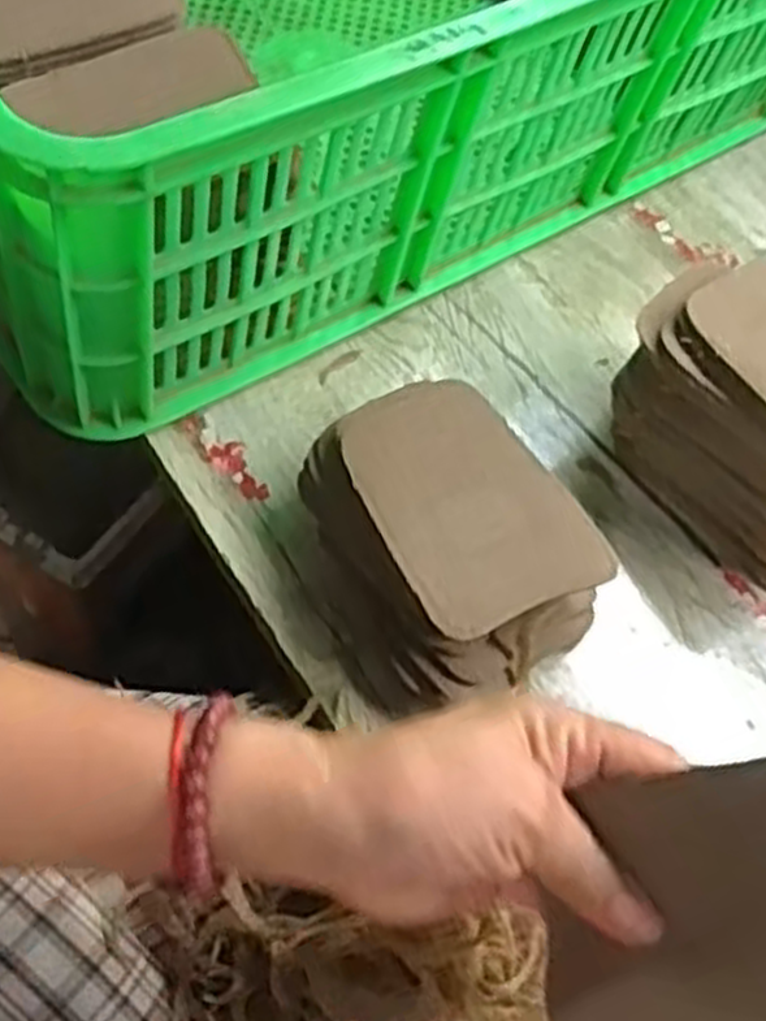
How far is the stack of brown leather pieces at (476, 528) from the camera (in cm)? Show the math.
Opposite edges: (342, 415), (526, 681)
Real size ≈ 15.1 cm
Apparent size = sqrt((526 - 342)^2 + (681 - 415)^2) = 323 px
Focal length ≈ 1000 px
Depth = focal length * real size / apparent size = 1000 * 15.1 / 323 = 46.7 cm
